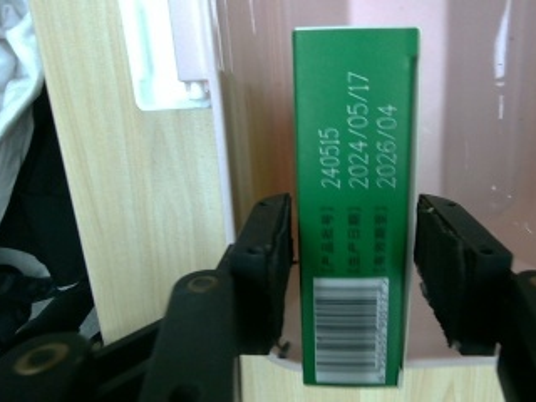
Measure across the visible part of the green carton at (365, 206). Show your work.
Physical size: about 2.4 cm
Endpoints: (298, 206), (411, 206)
Apparent size = 411 - 298 = 113 px
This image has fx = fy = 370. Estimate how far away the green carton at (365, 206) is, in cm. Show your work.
Distance = focal length * physical size / apparent size = 370 * 2.4 / 113 = 7.9 cm
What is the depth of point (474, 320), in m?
0.074
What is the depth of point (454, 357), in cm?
11.5
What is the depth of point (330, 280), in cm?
8.2
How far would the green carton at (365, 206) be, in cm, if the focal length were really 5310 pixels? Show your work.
Distance = focal length * physical size / apparent size = 5310 * 2.4 / 113 = 112.8 cm
